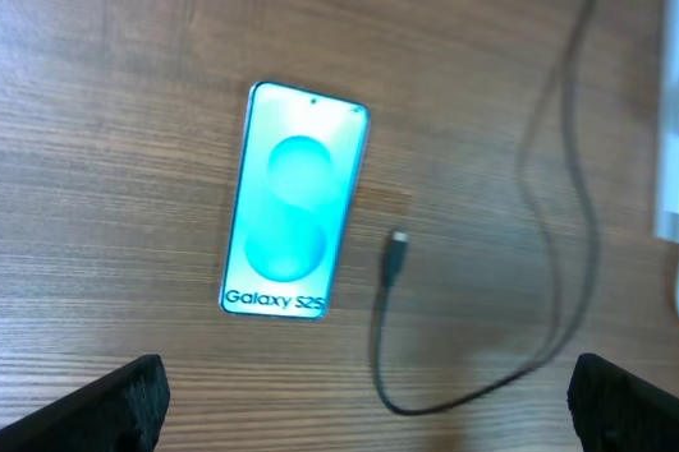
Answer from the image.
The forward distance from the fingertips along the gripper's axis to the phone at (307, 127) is 18.1 centimeters.
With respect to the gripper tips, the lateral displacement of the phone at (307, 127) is 3.8 centimeters left.
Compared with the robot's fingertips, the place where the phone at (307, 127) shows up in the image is higher.
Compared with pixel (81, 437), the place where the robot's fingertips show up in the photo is higher.
